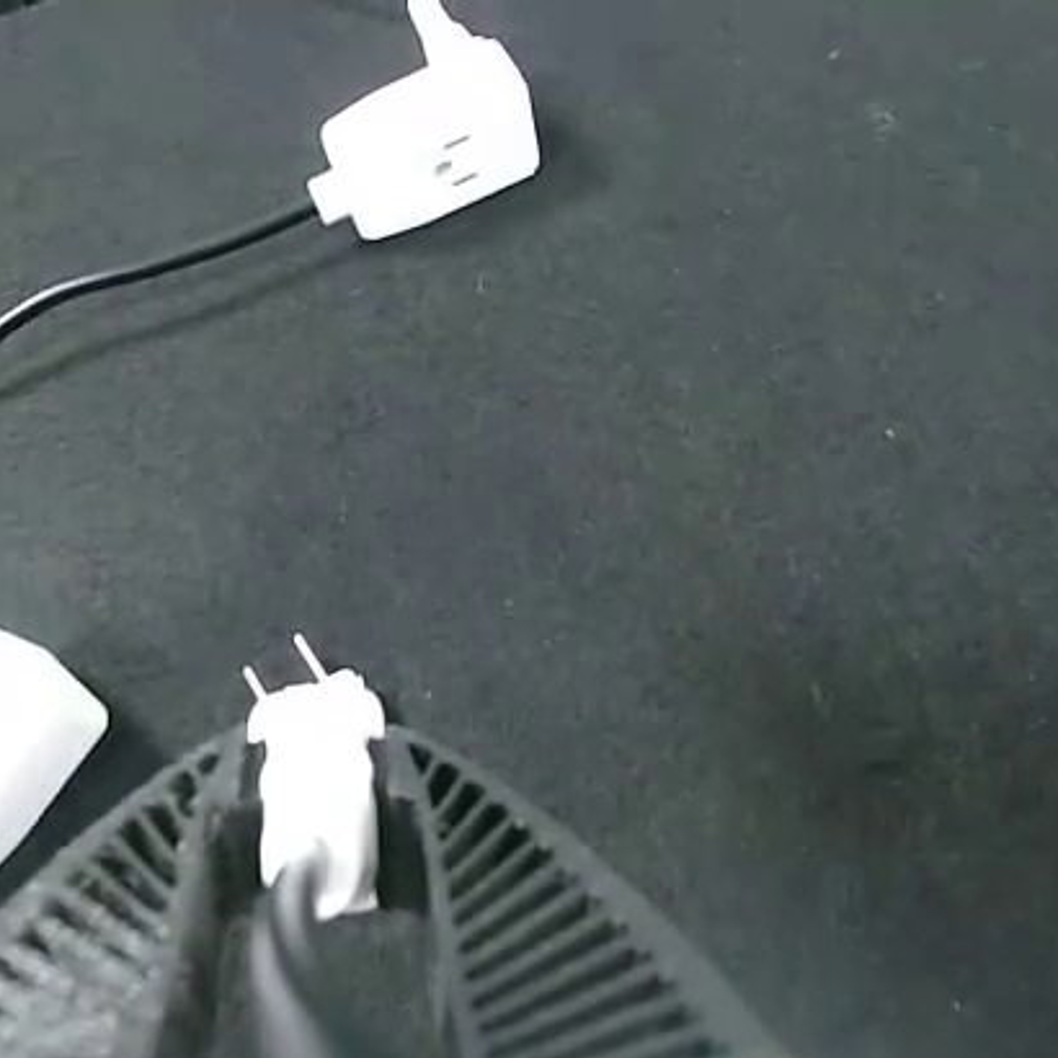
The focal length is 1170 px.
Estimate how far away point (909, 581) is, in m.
0.22
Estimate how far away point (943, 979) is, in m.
0.19
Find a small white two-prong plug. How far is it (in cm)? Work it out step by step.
Pixel: (316, 762)
Opposite edges: (259, 780), (375, 771)
Size in the image = sqrt((375 - 259)**2 + (780 - 771)**2) = 116 px
Real size ~ 1.2 cm
Distance = focal length * real size / size in the image = 1170 * 1.2 / 116 = 12.1 cm
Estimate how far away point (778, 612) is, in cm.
22.3
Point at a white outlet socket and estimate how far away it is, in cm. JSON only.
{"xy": [427, 148], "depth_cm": 27.6}
